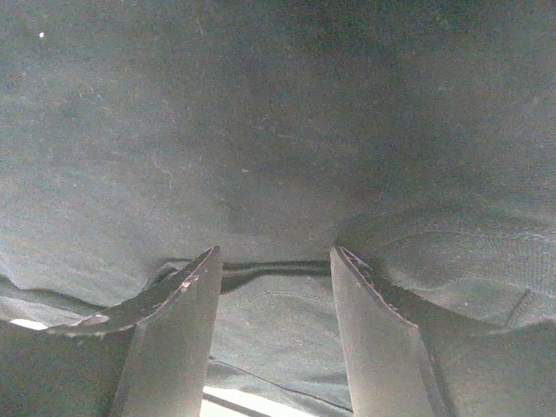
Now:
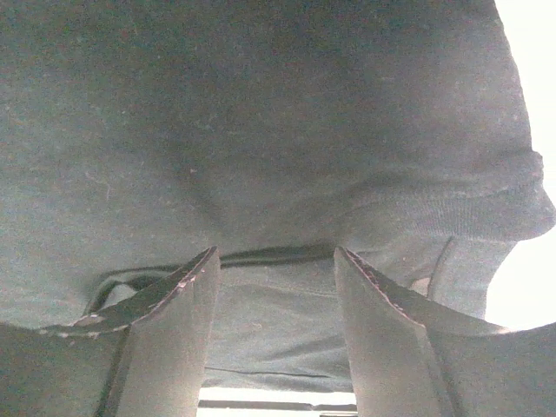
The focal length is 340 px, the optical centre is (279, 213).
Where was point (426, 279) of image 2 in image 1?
hidden
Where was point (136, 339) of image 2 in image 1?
on the gripper
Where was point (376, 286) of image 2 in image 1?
on the gripper
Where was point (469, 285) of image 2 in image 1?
out of view
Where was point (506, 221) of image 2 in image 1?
out of view
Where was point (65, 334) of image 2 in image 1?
on the gripper
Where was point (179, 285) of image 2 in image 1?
on the gripper
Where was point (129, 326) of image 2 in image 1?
on the gripper
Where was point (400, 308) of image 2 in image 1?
on the gripper
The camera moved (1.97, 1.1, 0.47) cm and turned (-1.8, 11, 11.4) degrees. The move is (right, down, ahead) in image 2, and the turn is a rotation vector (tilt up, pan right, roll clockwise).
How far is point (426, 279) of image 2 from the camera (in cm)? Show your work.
Same point in image 1: hidden, so can't triangulate
Estimated depth ≈ 17.7 cm
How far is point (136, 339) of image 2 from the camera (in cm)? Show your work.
Same point in image 1: it moves with the camera, so can't triangulate
Estimated depth ≈ 6.4 cm
